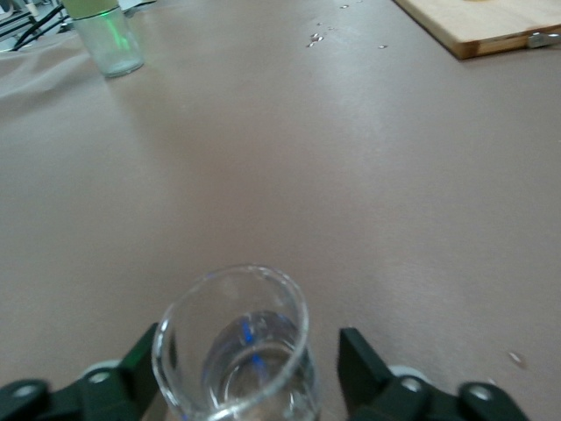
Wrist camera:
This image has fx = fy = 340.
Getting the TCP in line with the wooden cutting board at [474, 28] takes 211 millimeters to the right and 226 millimeters up.
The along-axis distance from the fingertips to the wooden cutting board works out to 208 millimeters.
